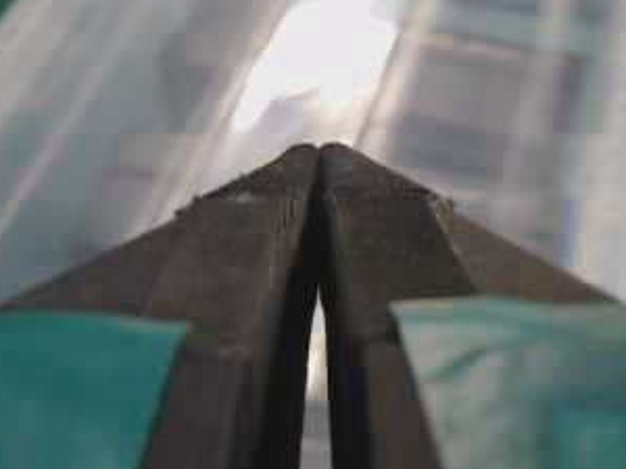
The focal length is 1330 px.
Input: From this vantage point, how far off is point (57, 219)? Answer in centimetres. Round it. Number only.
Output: 41
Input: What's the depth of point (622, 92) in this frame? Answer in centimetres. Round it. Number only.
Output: 36
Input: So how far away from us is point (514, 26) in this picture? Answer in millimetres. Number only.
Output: 472
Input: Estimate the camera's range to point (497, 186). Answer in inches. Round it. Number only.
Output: 17
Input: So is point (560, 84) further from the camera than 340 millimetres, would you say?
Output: Yep.
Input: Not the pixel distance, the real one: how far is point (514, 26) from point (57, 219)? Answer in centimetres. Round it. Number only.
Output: 18
